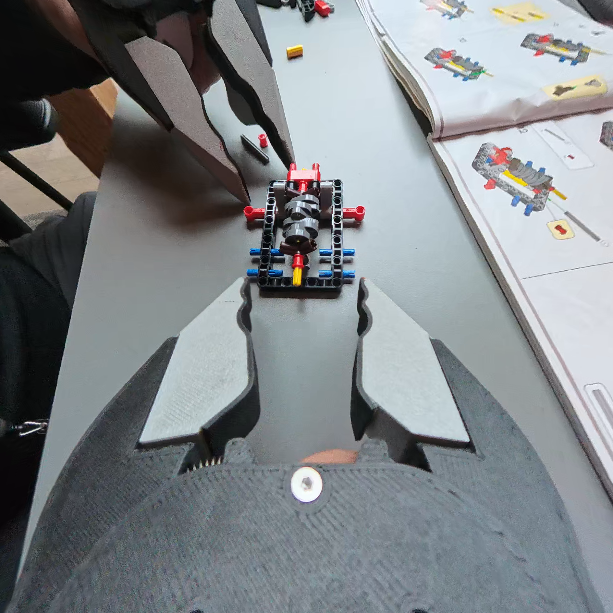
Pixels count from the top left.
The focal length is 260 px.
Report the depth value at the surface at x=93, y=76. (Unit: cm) Close to 22.2 cm.
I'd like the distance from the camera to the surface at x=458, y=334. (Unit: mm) The camera is 157 mm from the surface at x=458, y=334.
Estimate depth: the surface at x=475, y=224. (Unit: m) Roughly 0.181 m.
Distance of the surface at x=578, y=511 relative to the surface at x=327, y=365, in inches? Roughly 5.3 in in a straight line.
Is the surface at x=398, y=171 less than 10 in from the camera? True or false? True.
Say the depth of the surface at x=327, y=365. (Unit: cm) Depth: 15.6 cm.
